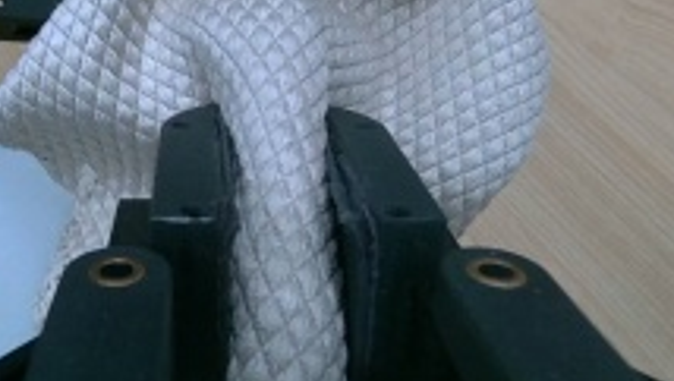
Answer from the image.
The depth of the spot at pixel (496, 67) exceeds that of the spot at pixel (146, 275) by 1.9 in.
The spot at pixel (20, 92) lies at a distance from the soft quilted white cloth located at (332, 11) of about 2.1 in.
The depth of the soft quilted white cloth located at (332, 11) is 4.6 in.
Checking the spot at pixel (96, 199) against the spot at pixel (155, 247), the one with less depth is the spot at pixel (155, 247).
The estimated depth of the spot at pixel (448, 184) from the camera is 4.5 in.
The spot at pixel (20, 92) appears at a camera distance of 4.0 in.
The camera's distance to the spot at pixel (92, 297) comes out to 2.5 in.
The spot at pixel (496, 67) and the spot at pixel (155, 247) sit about 2.7 in from each other.
